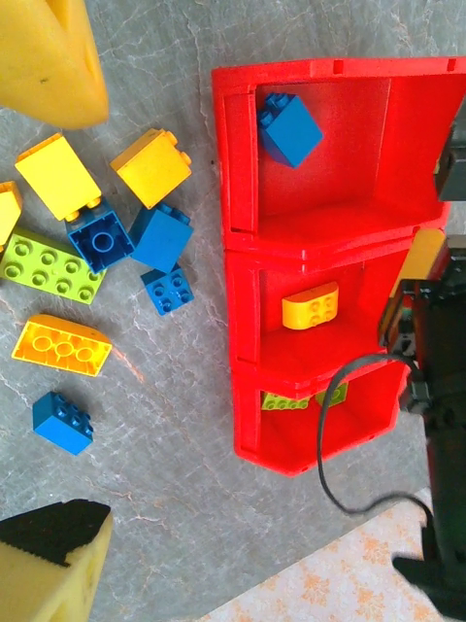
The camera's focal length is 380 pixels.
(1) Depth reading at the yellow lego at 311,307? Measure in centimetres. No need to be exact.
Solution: About 37 centimeters from the camera.
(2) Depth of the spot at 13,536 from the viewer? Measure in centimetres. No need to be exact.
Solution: About 8 centimeters from the camera.
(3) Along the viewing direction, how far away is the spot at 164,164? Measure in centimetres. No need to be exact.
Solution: Around 25 centimeters.
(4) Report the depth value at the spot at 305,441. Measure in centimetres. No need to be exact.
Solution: Maybe 42 centimeters.
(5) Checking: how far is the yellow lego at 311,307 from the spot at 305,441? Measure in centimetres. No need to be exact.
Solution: The distance is about 15 centimeters.
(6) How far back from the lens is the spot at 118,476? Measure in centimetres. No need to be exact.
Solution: Maybe 40 centimeters.
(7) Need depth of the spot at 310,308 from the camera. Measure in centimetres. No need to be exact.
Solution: 37 centimeters from the camera.
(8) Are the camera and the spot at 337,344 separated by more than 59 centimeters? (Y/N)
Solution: N
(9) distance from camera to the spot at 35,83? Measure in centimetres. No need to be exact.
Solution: 8 centimeters from the camera.
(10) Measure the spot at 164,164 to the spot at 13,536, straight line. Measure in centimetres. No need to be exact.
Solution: My estimate is 22 centimeters.
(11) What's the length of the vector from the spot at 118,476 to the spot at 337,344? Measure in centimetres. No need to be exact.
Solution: They're about 27 centimeters apart.
